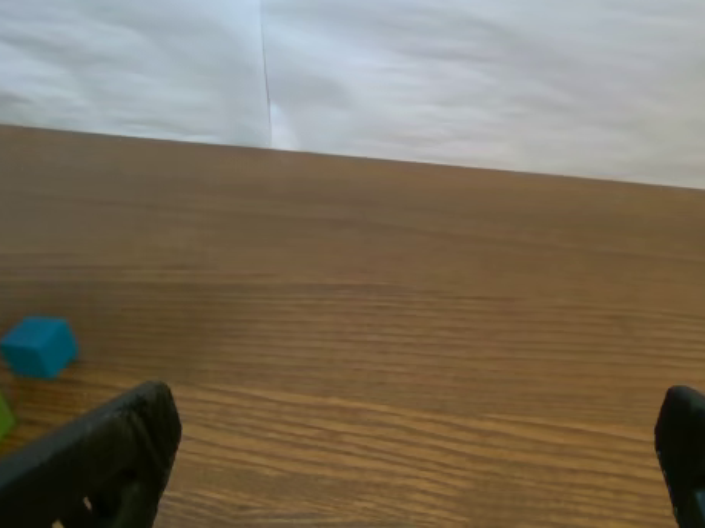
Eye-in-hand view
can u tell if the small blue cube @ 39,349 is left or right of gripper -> left
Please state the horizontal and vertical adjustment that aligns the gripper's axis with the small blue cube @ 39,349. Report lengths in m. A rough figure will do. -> left by 0.23 and down by 0.12
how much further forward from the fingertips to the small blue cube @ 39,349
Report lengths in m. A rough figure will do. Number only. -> 0.16
